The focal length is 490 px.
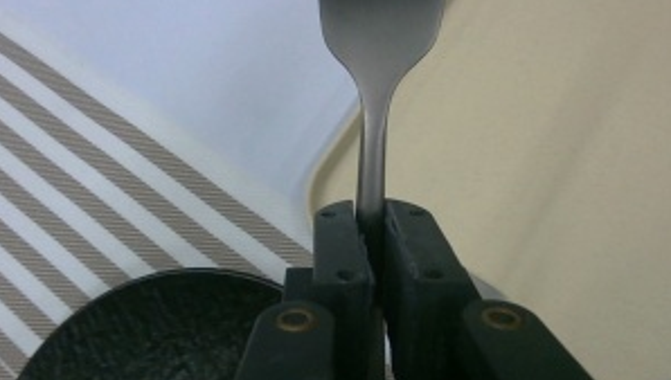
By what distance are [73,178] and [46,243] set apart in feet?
0.133

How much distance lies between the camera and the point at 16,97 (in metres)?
0.308

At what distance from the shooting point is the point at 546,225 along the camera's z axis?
23.6 cm

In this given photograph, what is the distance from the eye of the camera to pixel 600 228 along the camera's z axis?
0.232 m

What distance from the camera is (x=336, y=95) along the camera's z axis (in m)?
0.274

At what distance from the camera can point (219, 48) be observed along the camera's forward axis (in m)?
0.294

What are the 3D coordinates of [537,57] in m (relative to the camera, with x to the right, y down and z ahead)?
(0.106, -0.070, 0.260)

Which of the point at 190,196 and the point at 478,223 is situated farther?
the point at 190,196

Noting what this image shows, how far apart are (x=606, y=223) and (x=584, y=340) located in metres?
0.056

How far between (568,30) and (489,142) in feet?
0.248

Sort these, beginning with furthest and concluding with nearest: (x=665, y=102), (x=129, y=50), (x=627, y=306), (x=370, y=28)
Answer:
(x=129, y=50), (x=665, y=102), (x=627, y=306), (x=370, y=28)

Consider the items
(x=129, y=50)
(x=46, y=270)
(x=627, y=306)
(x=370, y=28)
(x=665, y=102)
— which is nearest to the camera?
(x=370, y=28)

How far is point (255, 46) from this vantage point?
29.1 centimetres

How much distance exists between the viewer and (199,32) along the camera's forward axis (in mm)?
300

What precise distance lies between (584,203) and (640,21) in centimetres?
10.3

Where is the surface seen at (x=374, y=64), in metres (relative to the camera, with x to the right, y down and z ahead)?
(0.008, -0.024, 0.095)

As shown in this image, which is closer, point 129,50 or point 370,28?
point 370,28

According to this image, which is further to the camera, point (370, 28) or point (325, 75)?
point (325, 75)

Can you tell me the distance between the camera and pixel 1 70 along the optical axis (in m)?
0.315

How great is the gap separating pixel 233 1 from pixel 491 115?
6.69 inches

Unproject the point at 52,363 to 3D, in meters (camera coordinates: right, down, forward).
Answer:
(-0.139, 0.085, 0.233)

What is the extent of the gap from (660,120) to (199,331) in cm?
24.9

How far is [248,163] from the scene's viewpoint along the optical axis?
271mm
